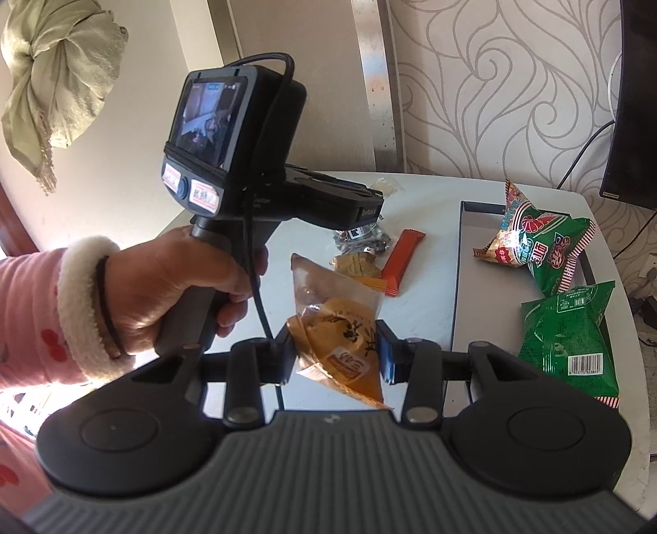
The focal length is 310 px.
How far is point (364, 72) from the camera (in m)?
0.505
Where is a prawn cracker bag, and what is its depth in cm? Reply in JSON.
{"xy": [544, 242], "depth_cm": 26.6}
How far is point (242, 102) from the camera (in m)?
0.117
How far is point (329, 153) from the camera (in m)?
0.674
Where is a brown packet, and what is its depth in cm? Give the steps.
Position in the image: (331, 329)
Endpoints: (291, 333), (375, 329)
Size in the image = sqrt((375 - 291)^2 + (333 - 329)^2) = 84 px
Real size ≈ 3.4 cm
Depth = focal length * real size / size in the image = 310 * 3.4 / 84 = 12.5 cm
